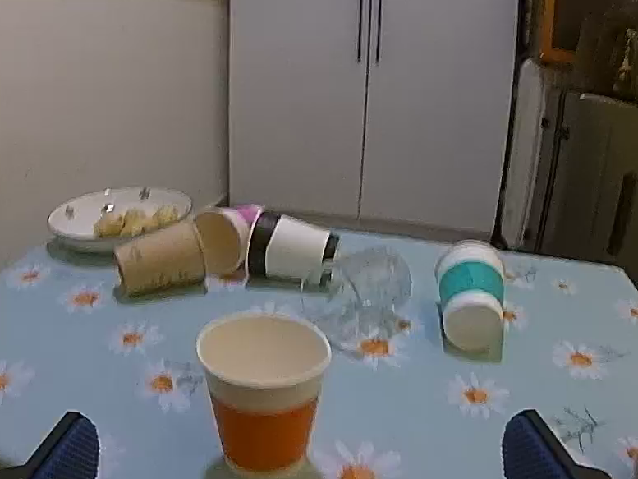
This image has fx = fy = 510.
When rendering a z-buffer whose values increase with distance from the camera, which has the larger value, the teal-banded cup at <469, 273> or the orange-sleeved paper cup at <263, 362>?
the teal-banded cup

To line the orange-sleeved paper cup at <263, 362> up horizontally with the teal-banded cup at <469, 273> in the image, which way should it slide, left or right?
right

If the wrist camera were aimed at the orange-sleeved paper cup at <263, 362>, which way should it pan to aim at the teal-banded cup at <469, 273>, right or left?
right

